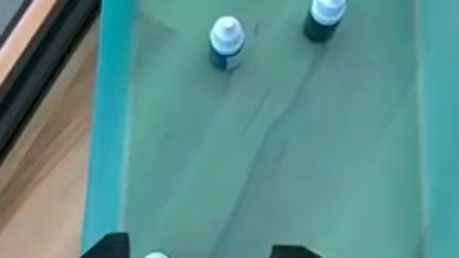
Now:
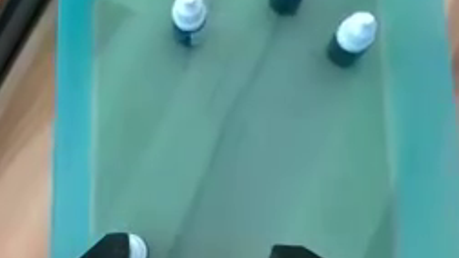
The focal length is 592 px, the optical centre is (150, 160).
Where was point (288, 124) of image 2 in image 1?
[324, 152]
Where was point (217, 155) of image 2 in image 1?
[251, 179]
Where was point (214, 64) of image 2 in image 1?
[251, 90]
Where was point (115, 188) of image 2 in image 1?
[148, 206]
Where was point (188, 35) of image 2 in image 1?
[225, 59]
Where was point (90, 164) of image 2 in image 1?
[124, 181]
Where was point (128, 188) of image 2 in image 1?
[160, 206]
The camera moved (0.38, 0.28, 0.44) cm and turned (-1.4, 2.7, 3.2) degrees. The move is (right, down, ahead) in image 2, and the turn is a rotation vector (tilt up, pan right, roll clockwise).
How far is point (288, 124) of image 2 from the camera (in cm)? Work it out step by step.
Same point in image 1: (324, 152)
Lens distortion: small
Without the rotation = (324, 152) rotated by (1.4, -2.7, -3.2) degrees = (293, 129)
Shift in x = 293 − 288 = 5 px, too small to triangulate
Estimated depth ≈ 33.8 cm
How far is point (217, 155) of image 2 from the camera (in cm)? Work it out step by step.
Same point in image 1: (251, 179)
Lens distortion: small
Without the rotation = (251, 179) rotated by (1.4, -2.7, -3.2) degrees = (223, 160)
Shift in x = 223 − 217 = 6 px, too small to triangulate
Estimated depth ≈ 33.7 cm
